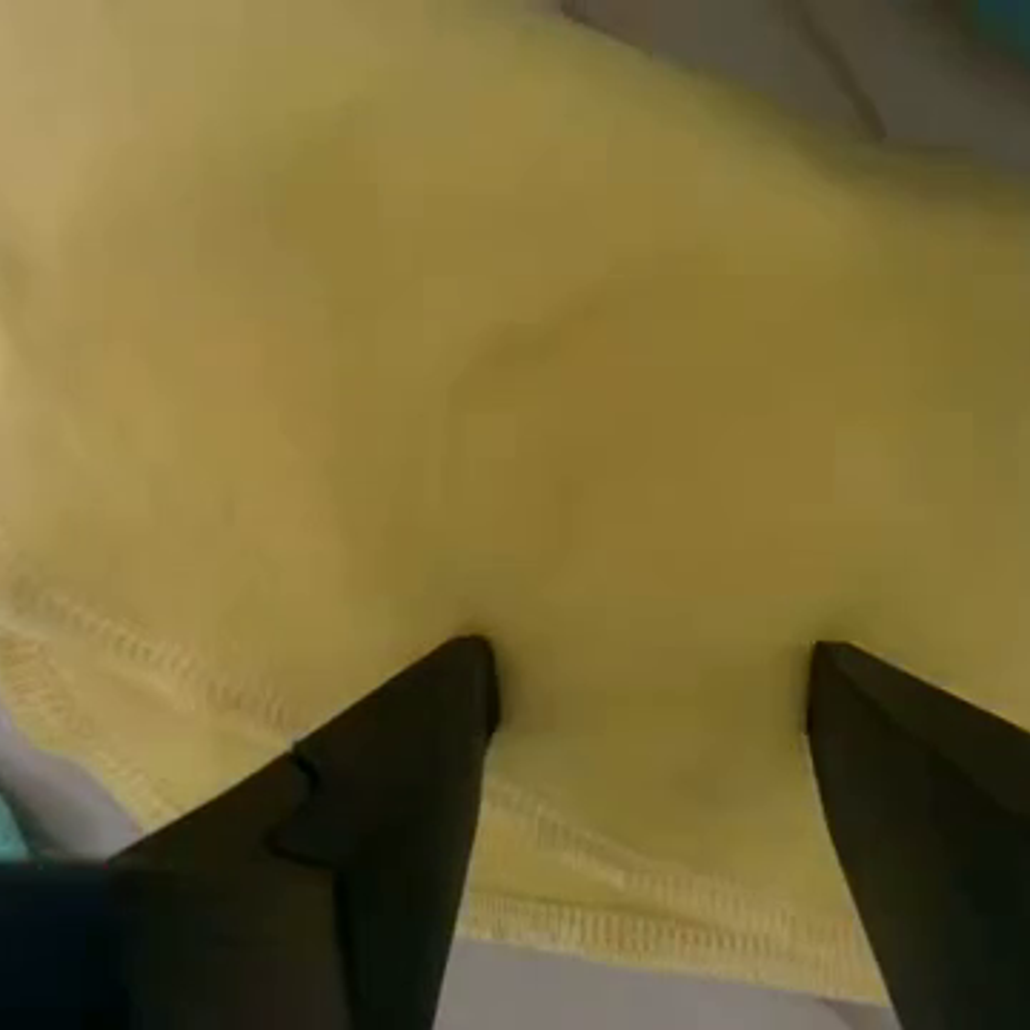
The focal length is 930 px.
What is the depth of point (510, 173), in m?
0.09
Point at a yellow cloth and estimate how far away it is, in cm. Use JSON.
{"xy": [590, 430], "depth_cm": 9.5}
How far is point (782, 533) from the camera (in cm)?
9.8
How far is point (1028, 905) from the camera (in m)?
0.06
